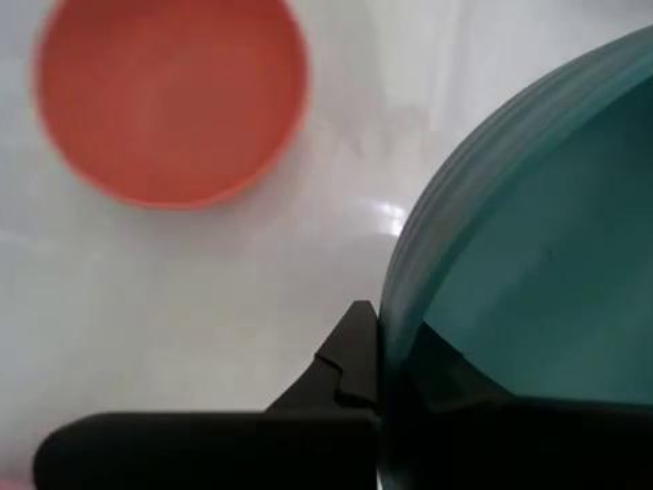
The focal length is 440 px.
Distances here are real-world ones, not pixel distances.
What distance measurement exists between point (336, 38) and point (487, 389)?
0.305 metres

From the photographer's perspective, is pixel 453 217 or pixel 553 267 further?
pixel 553 267

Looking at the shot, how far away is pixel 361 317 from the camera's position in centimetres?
9.4

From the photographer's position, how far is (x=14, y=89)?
295 mm

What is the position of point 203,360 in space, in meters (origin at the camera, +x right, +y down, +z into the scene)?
(-0.082, 0.076, 0.290)

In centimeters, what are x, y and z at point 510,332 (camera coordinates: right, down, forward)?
(5.4, 2.6, 12.8)

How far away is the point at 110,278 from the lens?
290 mm

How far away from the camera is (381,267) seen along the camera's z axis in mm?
305

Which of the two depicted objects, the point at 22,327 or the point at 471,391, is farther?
the point at 22,327

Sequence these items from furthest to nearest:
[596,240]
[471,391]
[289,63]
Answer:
[289,63] > [596,240] > [471,391]

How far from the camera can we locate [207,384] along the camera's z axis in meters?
0.289

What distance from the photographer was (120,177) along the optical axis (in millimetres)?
259

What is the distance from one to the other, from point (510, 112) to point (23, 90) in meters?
0.328

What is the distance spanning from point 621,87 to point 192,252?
0.269m

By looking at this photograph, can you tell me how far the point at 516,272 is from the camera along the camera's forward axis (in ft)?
0.401

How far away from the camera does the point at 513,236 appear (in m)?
0.117

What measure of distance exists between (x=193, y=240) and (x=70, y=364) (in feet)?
0.371

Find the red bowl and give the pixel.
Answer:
[169,101]
